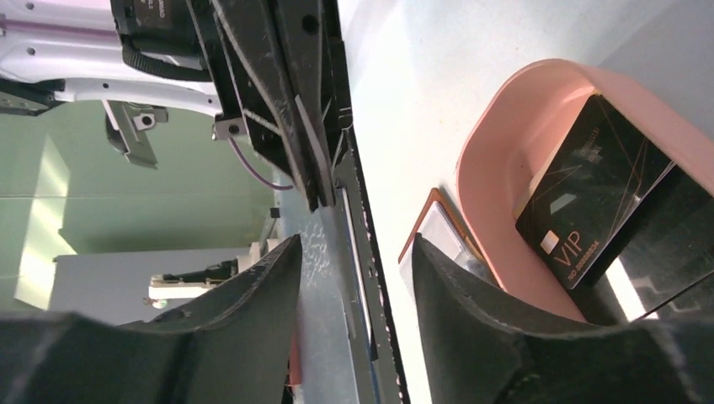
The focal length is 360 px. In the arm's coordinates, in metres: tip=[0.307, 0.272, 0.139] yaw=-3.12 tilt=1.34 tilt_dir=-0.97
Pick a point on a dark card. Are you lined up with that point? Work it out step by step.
Dark card: at (605, 170)
Where the gripper would land if it went straight down: (550, 238)
Gap right in the picture ~ 0.031 m
Gap up in the picture ~ 0.032 m
Picture right, in the arm's axes = (cos(yaw), sin(yaw)) = (cos(-3.12), sin(-3.12)) = (-1.000, -0.022)
Picture up, in the arm's axes = (-sin(yaw), cos(yaw)) = (0.022, -1.000)
Move = gap right * picture right + gap up * picture up = 0.031 * (-1.000, -0.022) + 0.032 * (0.022, -1.000) = (-0.030, -0.033) m
Target = tip + move = (0.307, 0.272) + (-0.030, -0.033) = (0.277, 0.239) m
Length of the move = sqrt((-0.030)**2 + (-0.033)**2) = 0.045 m
Lined up (within 0.02 m)? 0.045 >= 0.02, so no
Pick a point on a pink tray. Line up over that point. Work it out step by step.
Pink tray: at (526, 119)
Where the gripper would land if it went straight down: (550, 238)
Gap right in the picture ~ -0.012 m
Gap up in the picture ~ 0.067 m
Picture right, in the arm's axes = (cos(yaw), sin(yaw)) = (cos(-3.12), sin(-3.12)) = (-1.000, -0.022)
Picture up, in the arm's axes = (-sin(yaw), cos(yaw)) = (0.022, -1.000)
Move = gap right * picture right + gap up * picture up = -0.012 * (-1.000, -0.022) + 0.067 * (0.022, -1.000) = (0.013, -0.067) m
Target = tip + move = (0.307, 0.272) + (0.013, -0.067) = (0.320, 0.205) m
Length of the move = sqrt(0.013**2 + (-0.067)**2) = 0.068 m
Lined up to begin with (within 0.02 m)? 0.068 >= 0.02, so no
